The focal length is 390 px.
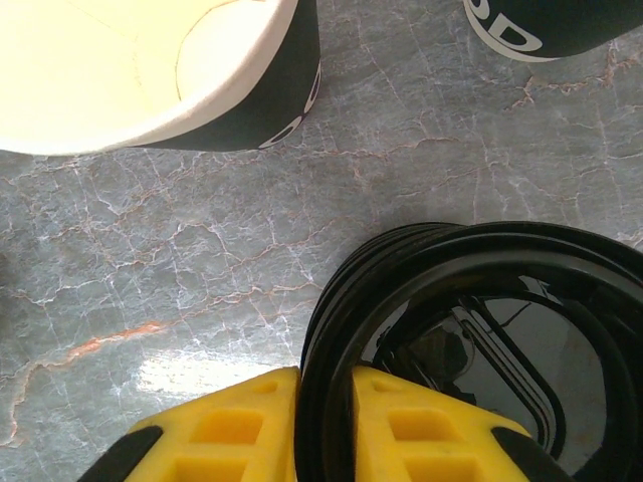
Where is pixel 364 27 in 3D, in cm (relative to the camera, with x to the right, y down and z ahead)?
(1.6, -8.7, 16.2)

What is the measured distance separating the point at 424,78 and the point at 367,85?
0.02m

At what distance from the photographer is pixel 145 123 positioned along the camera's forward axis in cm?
6.2

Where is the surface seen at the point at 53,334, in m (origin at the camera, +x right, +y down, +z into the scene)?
(-0.134, 0.048, 0.192)

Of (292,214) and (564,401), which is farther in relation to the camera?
(292,214)

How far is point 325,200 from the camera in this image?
0.17 meters

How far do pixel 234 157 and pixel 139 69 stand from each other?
4.9 cm

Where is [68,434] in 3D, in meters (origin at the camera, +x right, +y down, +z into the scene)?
(-0.129, 0.099, 0.196)

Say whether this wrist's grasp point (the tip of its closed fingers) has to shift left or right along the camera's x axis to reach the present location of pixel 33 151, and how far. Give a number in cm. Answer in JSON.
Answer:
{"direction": "left", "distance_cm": 4.8}

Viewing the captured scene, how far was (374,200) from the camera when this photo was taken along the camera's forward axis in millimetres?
168

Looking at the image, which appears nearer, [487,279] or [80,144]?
[80,144]

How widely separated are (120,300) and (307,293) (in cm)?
9.1

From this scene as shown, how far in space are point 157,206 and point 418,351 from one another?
0.448 feet

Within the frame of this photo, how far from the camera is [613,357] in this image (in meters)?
0.09

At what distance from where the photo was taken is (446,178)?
164mm

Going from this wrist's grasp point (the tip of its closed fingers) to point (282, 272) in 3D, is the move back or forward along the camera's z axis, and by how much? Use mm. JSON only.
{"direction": "forward", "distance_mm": 83}

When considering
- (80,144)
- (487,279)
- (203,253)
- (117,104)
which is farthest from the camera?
(203,253)

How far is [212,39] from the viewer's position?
6.49 inches

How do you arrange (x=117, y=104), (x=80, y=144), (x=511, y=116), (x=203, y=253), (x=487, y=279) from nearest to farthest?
1. (x=80, y=144)
2. (x=487, y=279)
3. (x=117, y=104)
4. (x=511, y=116)
5. (x=203, y=253)

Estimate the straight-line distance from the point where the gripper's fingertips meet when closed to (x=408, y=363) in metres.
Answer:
0.02

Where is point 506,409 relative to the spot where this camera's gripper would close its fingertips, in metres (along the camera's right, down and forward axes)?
(0.045, 0.008, 0.005)

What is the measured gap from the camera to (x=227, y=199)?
0.18m

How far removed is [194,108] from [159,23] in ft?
0.37

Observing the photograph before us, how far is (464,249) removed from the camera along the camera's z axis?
0.08 m

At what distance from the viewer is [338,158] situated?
0.17 metres

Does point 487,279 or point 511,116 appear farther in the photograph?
point 511,116

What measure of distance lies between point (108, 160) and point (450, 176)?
0.505 feet
